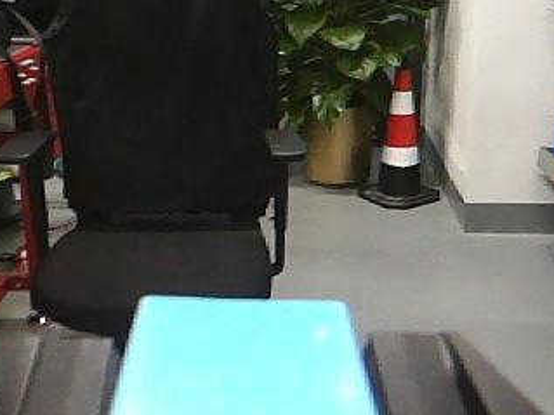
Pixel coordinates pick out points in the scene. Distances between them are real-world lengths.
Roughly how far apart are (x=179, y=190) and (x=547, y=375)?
1.127 m

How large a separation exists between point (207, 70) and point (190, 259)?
0.404 m

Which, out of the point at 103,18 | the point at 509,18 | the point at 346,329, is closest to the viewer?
the point at 346,329

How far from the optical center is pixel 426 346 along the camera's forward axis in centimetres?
11.1

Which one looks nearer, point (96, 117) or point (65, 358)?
point (65, 358)

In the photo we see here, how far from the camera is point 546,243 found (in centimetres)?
304.6

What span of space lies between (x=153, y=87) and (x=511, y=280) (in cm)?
147.6

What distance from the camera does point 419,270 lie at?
2884mm

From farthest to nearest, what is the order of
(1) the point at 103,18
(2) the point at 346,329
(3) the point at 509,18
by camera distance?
(3) the point at 509,18 → (1) the point at 103,18 → (2) the point at 346,329

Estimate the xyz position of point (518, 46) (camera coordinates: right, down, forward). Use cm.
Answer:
(78.3, -52.7, 282.2)

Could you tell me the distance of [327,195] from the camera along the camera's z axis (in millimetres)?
3486

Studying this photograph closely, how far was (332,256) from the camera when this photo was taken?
2.957 metres

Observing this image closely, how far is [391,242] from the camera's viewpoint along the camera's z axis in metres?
3.099

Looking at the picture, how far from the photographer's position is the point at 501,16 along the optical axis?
2.806 metres

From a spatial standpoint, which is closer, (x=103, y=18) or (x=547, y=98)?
(x=103, y=18)

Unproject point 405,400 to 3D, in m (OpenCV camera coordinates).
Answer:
(0.016, 0.025, 0.113)

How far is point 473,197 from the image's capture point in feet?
9.815

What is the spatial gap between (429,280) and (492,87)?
68.4 cm

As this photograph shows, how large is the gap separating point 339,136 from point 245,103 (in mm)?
1550

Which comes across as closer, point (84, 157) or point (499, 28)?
point (84, 157)

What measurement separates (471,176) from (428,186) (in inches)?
20.07

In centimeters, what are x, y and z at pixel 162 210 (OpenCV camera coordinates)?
(-25.9, 0.8, 193.1)

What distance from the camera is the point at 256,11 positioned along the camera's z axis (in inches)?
71.47
